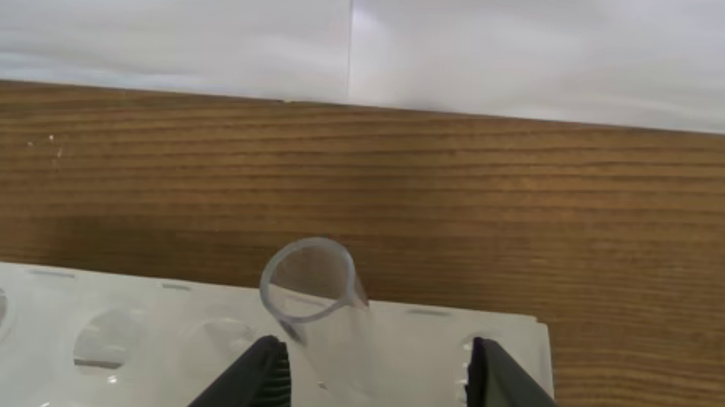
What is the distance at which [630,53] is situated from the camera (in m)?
0.251

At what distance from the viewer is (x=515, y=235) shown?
24.7cm

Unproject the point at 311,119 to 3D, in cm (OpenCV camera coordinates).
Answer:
(-2.8, -4.5, 28.3)

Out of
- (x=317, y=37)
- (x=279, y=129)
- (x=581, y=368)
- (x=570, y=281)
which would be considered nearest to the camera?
(x=581, y=368)

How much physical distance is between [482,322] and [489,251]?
0.118 m

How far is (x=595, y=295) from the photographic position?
0.759 feet

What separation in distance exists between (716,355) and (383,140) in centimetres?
18.2

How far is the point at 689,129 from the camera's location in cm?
28.7

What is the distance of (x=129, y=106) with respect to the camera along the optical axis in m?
0.284

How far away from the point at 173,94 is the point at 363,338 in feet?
0.716

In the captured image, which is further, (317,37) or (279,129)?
(279,129)

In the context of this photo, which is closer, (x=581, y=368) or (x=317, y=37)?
(x=581, y=368)

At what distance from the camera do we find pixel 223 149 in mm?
269

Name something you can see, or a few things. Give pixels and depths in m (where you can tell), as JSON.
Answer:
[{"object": "tilted test tube", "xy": [318, 300]}, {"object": "white rack", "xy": [64, 334], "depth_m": 0.123}]

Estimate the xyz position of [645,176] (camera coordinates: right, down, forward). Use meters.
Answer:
(0.150, -0.014, 0.270)

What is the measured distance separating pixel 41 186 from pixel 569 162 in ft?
0.874

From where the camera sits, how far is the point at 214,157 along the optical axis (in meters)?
0.267

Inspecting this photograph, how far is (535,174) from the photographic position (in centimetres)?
26.8
